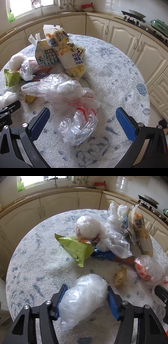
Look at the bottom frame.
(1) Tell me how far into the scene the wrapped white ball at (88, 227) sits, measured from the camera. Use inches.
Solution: 4.9
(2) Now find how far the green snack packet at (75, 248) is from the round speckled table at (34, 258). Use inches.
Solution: 4.0
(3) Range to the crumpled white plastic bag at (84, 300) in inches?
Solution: 3.0
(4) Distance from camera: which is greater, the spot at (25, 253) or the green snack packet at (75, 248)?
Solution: spot at (25, 253)
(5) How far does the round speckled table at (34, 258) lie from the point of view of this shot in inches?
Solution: 6.0
